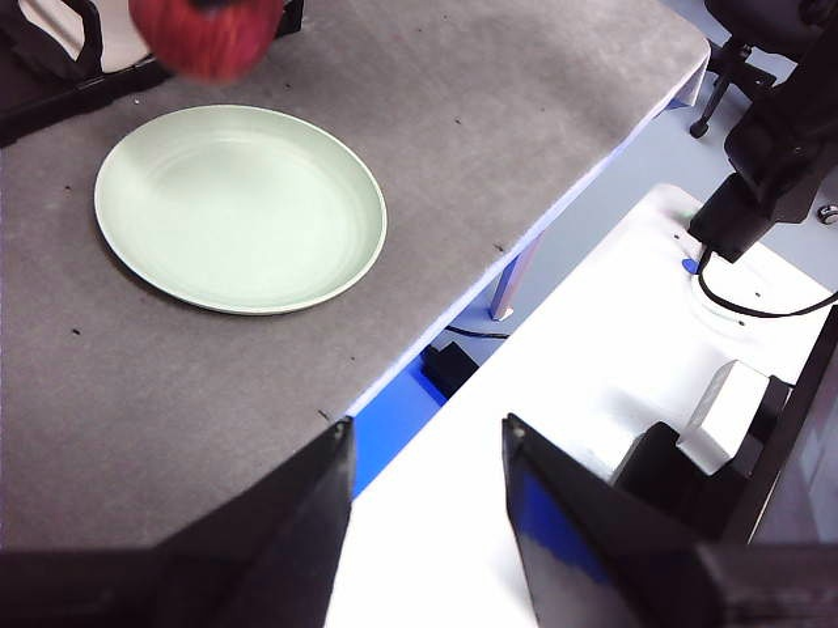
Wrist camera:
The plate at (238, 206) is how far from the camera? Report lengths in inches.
approximately 17.5 inches
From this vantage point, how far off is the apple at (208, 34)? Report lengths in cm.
approximately 32.8 centimeters
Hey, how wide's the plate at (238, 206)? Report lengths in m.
approximately 0.196 meters
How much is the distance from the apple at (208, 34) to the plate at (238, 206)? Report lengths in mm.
approximately 138 millimeters
